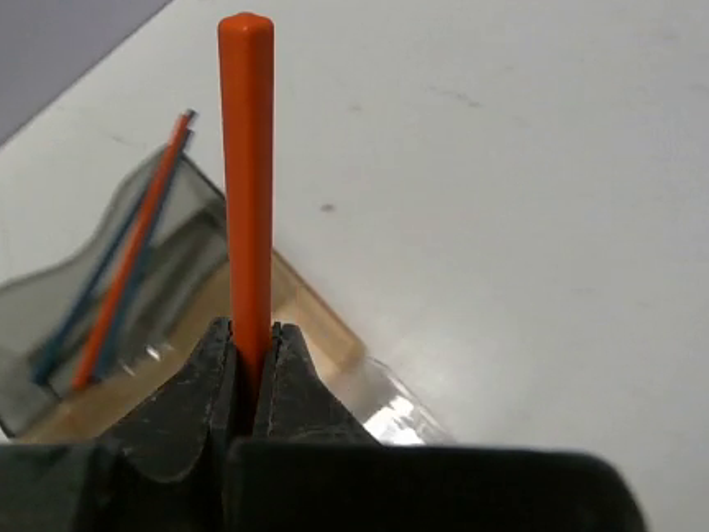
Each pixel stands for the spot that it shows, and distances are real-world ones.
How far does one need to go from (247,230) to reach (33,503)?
0.245 ft

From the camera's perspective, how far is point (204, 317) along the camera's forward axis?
338mm

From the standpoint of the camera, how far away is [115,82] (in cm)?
45.1

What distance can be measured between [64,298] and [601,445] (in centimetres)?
29.7

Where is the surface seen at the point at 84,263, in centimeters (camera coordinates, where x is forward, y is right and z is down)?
(35.5, -15.5, -0.1)

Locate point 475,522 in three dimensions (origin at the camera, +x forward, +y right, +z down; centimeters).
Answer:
(3.3, 0.6, 1.3)

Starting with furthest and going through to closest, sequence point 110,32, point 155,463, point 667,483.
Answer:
point 110,32
point 667,483
point 155,463

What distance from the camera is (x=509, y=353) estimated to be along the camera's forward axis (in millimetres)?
351

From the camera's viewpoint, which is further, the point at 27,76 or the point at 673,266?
the point at 27,76

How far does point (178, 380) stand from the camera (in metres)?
0.10

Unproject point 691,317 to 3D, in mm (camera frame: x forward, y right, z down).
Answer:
(348, 171, 26)

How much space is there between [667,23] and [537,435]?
0.27 meters

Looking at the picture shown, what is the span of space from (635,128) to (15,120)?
0.41m

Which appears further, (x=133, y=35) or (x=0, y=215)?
(x=133, y=35)

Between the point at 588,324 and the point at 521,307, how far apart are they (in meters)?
0.03

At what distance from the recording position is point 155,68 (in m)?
0.45

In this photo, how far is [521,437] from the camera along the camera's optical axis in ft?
1.10

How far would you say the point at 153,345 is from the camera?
0.33 meters

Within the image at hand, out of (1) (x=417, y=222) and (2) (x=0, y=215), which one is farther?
(2) (x=0, y=215)

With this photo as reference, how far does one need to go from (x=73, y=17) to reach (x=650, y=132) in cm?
37.7

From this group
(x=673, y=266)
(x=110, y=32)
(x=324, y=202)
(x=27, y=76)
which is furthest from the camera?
(x=110, y=32)

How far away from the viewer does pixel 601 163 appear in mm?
386

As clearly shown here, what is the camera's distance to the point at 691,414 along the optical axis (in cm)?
33.1
